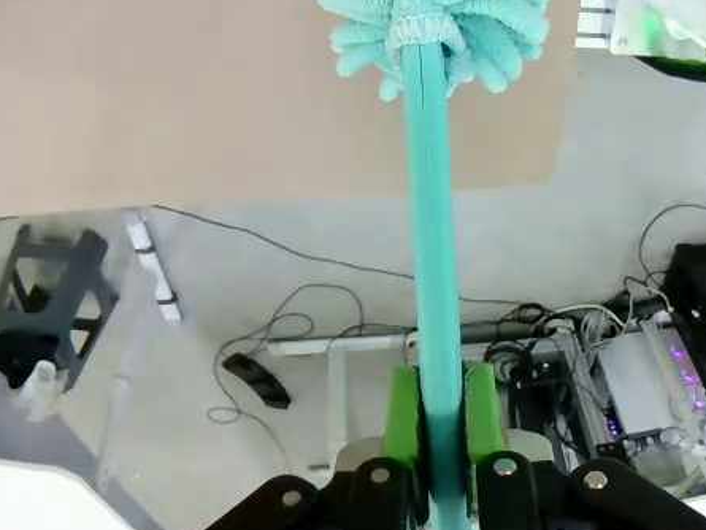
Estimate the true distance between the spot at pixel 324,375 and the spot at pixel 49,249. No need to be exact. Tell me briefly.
Somewhere around 4 feet.
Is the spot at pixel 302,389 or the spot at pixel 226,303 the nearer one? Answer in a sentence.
The spot at pixel 226,303 is closest.
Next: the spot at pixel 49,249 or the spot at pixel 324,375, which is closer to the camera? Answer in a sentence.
That would be the spot at pixel 49,249.
